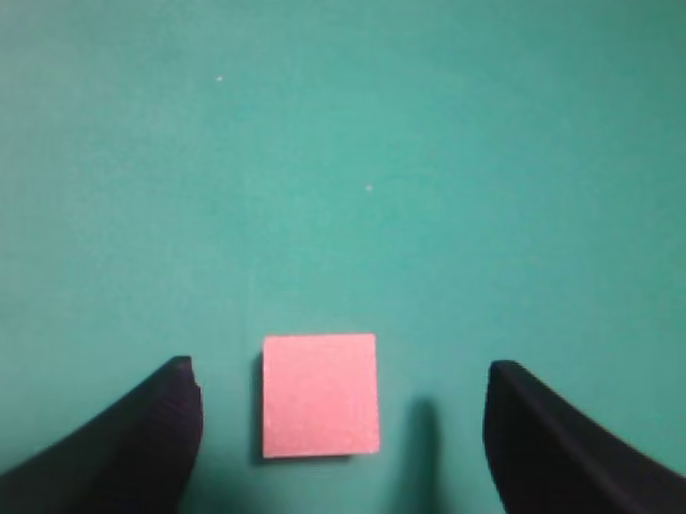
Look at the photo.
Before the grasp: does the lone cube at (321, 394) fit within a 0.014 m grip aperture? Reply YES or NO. NO.
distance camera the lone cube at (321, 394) 0.145 m.
